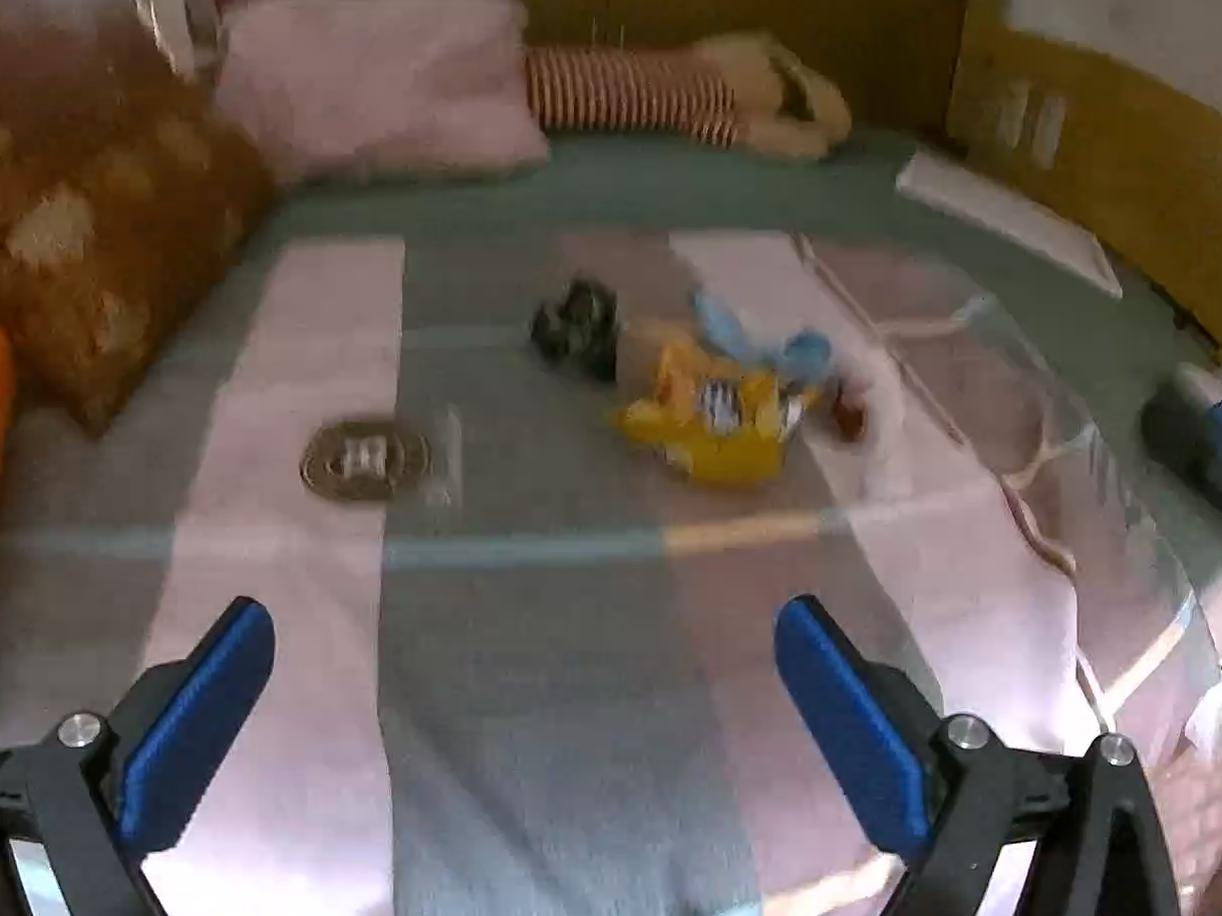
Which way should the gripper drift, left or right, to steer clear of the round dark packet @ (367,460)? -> right
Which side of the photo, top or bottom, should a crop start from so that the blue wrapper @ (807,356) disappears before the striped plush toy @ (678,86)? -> bottom
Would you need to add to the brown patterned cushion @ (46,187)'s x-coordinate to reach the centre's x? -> yes
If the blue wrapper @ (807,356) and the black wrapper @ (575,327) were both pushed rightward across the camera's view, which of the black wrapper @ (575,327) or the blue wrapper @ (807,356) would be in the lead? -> the blue wrapper
